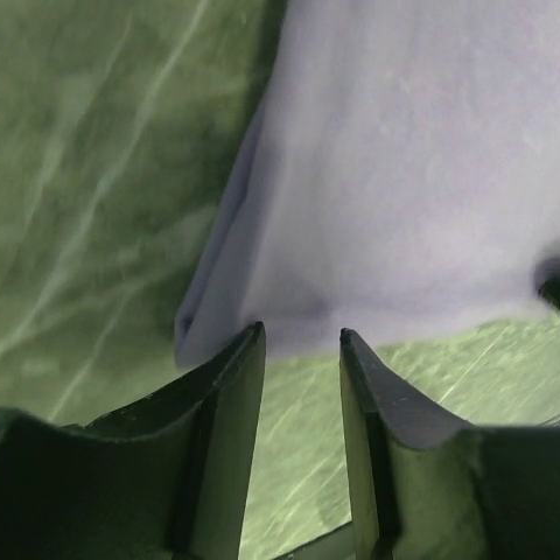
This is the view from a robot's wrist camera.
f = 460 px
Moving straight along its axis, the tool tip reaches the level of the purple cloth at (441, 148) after 5.5 cm.
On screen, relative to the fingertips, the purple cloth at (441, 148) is higher.
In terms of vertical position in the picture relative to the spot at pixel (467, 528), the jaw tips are further up.
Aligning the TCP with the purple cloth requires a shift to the right.
